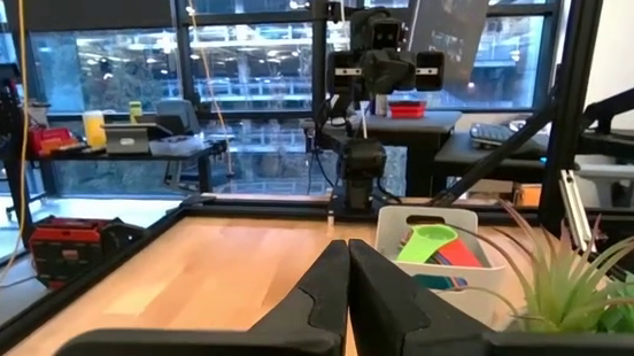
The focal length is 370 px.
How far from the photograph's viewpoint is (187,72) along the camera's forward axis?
3.378 metres

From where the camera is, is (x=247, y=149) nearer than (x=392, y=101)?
No

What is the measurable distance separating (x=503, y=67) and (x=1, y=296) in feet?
12.994

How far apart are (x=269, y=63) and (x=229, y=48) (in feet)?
1.263

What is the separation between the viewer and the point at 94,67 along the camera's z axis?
335.8 centimetres

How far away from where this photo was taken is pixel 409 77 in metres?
0.585

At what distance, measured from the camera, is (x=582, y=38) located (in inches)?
24.36

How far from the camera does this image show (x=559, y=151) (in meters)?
0.663

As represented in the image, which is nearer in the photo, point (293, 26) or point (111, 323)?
point (111, 323)

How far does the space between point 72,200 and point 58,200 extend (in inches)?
5.76

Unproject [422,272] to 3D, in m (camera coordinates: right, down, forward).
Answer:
(0.111, 0.100, 0.391)

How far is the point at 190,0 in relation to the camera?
3238 mm

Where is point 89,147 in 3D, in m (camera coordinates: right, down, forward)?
(-1.299, -0.173, 2.082)

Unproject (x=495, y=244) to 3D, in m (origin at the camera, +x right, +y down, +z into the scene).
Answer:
(0.298, 0.111, 0.622)

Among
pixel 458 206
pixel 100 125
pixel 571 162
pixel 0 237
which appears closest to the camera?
pixel 571 162

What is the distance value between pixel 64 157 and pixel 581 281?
2402mm

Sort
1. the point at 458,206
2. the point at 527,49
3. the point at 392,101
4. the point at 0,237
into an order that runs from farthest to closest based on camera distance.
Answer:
the point at 527,49 → the point at 0,237 → the point at 392,101 → the point at 458,206

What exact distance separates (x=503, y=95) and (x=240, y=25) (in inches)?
95.24

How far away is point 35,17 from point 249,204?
364.5cm

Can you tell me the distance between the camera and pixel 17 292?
201.9 centimetres

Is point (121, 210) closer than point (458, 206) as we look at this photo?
No

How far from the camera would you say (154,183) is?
342.5 centimetres

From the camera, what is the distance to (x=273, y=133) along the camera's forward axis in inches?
137.51
